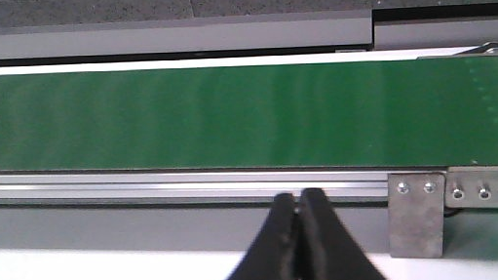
Scanning the image from left to right, would you reach the metal bracket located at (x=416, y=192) after or before the gripper?
After.
In a left-right mirrored copy of this photo, which side shows the metal bracket, left or right?
Left.
